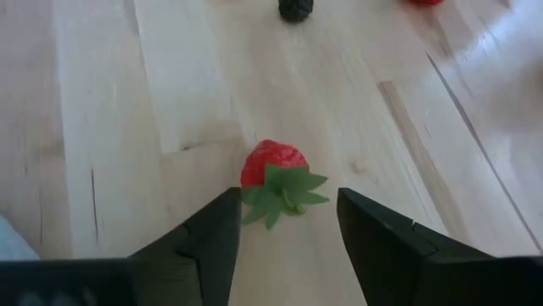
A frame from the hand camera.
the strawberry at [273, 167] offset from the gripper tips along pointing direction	1.5cm
